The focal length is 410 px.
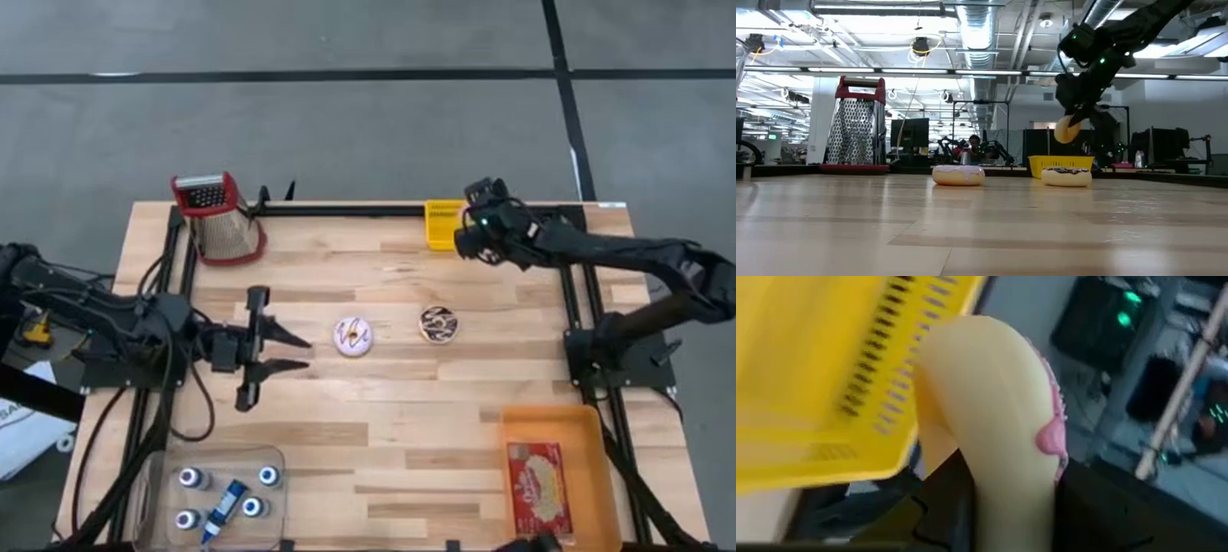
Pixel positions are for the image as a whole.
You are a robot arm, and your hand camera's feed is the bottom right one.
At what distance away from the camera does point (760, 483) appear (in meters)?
0.155

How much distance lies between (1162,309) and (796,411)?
8.979 feet

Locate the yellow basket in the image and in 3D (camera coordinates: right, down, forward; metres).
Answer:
(819, 354), at (-0.089, -0.033, 0.219)

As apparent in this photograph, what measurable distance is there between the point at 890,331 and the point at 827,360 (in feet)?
0.127

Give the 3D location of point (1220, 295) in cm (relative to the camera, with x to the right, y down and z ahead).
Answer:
(148.5, -74.2, 251.8)

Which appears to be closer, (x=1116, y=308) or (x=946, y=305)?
(x=946, y=305)

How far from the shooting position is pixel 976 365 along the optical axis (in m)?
0.089

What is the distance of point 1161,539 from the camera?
0.062 meters

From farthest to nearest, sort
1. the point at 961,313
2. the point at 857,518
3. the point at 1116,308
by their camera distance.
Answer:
the point at 1116,308, the point at 857,518, the point at 961,313

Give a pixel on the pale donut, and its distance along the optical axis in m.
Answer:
[988, 436], 0.086 m

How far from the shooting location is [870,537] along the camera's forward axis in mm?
61

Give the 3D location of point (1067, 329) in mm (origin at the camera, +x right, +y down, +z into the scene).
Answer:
(555, -555, 2626)

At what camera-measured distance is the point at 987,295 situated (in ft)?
6.020

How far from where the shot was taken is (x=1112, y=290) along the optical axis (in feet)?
8.300

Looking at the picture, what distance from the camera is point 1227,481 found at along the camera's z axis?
2910mm

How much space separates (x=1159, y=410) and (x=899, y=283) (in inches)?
113.52

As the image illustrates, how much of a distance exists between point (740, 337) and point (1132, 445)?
119.58 inches

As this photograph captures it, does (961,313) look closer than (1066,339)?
Yes

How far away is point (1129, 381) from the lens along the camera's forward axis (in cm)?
269.3
